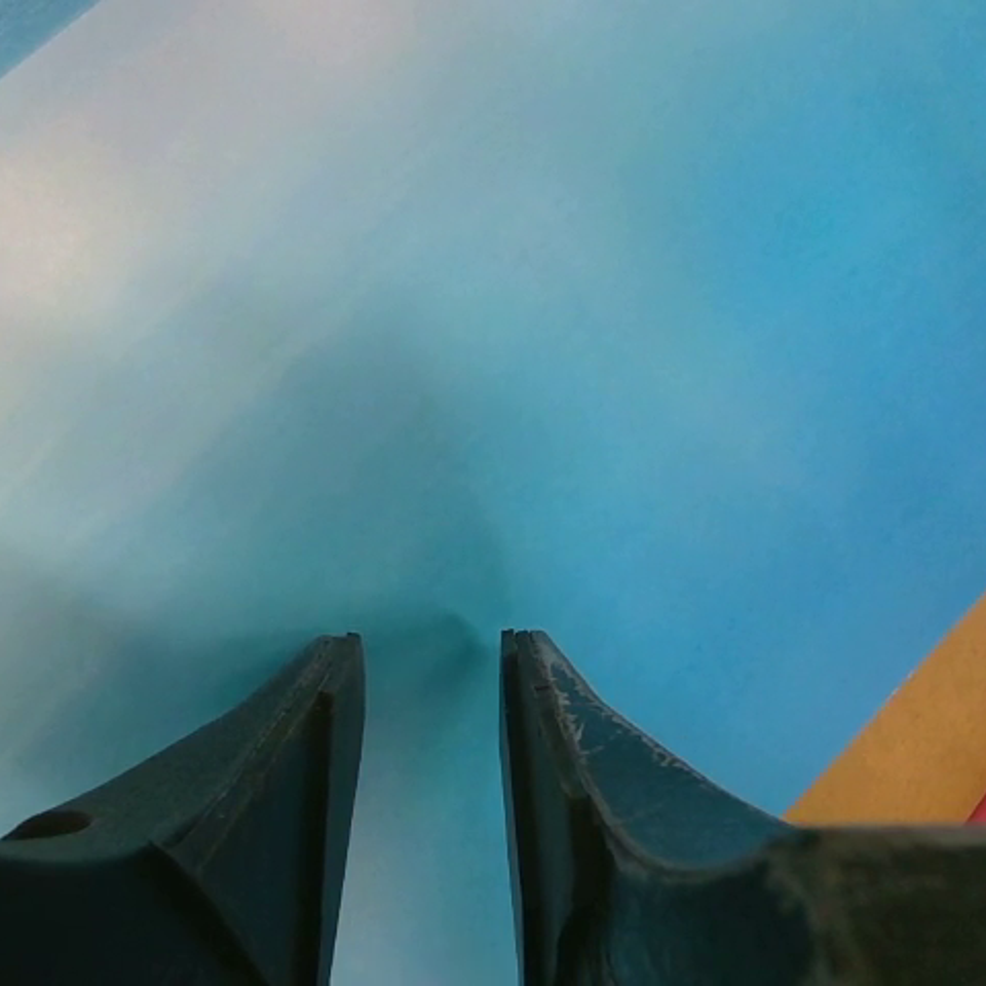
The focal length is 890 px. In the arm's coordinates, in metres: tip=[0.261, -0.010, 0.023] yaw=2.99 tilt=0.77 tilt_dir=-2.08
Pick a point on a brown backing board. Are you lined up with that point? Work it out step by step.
Brown backing board: at (917, 769)
Where the gripper would land, going straight down: (423, 641)
Offset right in the picture ≈ 0.117 m
Offset up in the picture ≈ -0.041 m
Picture right, in the arm's axes = (cos(yaw), sin(yaw)) = (cos(2.99), sin(2.99)) = (-0.989, 0.151)
Picture up, in the arm's axes = (-sin(yaw), cos(yaw)) = (-0.151, -0.989)
Move = offset right × picture right + offset up × picture up = 0.117 × (-0.989, 0.151) + (-0.041) × (-0.151, -0.989) = (-0.110, 0.058) m
Goal = tip + move = (0.261, -0.010) + (-0.110, 0.058) = (0.151, 0.048) m
Distance to move = √((-0.110)² + 0.058²) = 0.124 m
Lined up (within 0.02 m)? 0.124 ≥ 0.02, so no
